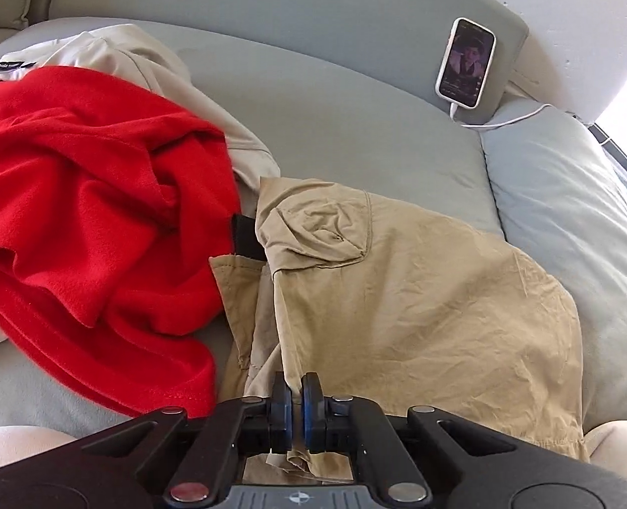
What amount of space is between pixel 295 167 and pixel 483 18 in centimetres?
50.4

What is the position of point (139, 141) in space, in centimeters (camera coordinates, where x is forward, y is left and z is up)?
(19.8, 10.3, 7.0)

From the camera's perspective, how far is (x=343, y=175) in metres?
0.374

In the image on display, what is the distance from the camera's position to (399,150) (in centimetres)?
44.6

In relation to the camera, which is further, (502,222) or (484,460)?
(502,222)

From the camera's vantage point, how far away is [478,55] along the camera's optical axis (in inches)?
21.38

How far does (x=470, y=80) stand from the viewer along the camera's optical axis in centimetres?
56.2

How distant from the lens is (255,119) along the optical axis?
0.385m

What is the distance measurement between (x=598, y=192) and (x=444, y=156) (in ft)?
0.905

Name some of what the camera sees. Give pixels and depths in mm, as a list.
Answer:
- grey sofa [347, 109]: 465 mm
- khaki garment [421, 303]: 172 mm
- red garment [72, 192]: 170 mm

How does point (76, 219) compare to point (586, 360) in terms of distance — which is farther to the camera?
point (586, 360)

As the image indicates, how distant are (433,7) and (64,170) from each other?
625mm

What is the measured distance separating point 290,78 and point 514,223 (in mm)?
361

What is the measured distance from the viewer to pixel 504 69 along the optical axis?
0.565 meters

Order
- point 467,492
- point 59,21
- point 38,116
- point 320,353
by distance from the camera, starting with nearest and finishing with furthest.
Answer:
point 467,492
point 320,353
point 38,116
point 59,21

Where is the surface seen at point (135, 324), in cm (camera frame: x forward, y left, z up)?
(16.1, 8.6, -3.2)

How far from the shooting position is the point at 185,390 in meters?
0.163

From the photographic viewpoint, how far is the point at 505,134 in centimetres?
56.4
